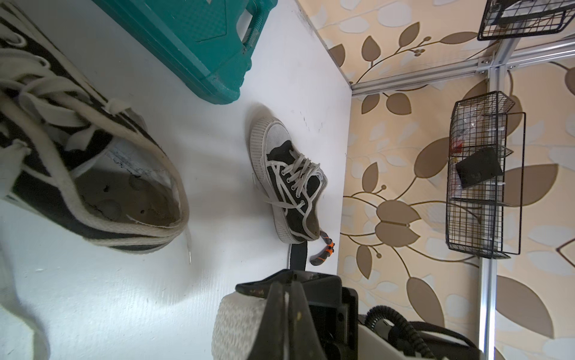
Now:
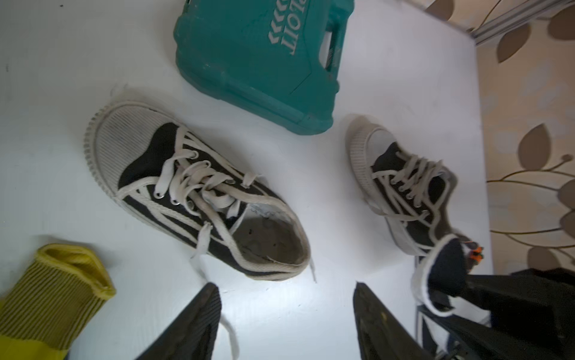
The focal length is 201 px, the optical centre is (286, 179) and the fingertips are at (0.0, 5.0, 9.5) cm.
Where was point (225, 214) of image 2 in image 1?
[63, 145]
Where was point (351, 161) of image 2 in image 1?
[250, 145]
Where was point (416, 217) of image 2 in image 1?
[295, 206]
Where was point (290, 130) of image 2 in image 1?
[190, 88]
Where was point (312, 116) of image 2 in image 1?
[218, 79]
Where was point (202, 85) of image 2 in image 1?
out of view
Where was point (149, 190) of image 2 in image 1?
out of view
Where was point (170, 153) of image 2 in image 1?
out of view
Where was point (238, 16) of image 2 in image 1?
out of view
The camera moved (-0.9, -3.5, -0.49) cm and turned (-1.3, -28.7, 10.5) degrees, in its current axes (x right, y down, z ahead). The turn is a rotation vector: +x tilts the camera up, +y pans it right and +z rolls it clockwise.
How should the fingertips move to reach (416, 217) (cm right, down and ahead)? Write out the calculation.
In image 1: (295, 206)
Lens distortion: small
Corrected for the turn = (295, 206) rotated by (1.3, 28.7, -10.5) degrees = (413, 193)
Shift in y = 193 - 217 = -24 px
Pixels from centre = 193 - 179 = 14 px
Depth = (focal length * move down - pixels from centre * move ahead) / shift = (201 * (-3.5) - 14 * (-0.49)) / (-24) = (-703.5 - (-6.86)) / (-24) = -696.64 / (-24) = 29.0 cm
Right of the camera ~ 18.8 cm
Down from the camera ~ 5.1 cm
From the fingertips = (right, down, depth) - fingertips = (18.8, 5.1, 29.0) - (0.0, 5.0, 9.5) = (18.8, 0.1, 19.5) cm
Between the fingers? no
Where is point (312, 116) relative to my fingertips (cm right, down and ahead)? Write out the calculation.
In image 1: (218, 79)
Lens distortion: small
Corrected for the turn = (218, 79) rotated by (1.3, 28.7, -10.5) degrees = (304, 84)
Shift in y = 84 - 116 = -32 px
Pixels from centre = 84 - 179 = -95 px
Depth = (focal length * move down - pixels from centre * move ahead) / shift = (201 * (-3.5) - (-95) * (-0.49)) / (-32) = (-703.5 - 46.55) / (-32) = -750.05 / (-32) = 23.4 cm
Right of the camera ~ 3.1 cm
Down from the camera ~ -6.9 cm
From the fingertips = (right, down, depth) - fingertips = (3.1, -6.9, 23.4) - (0.0, 5.0, 9.5) = (3.1, -11.9, 13.9) cm
Between the fingers? no
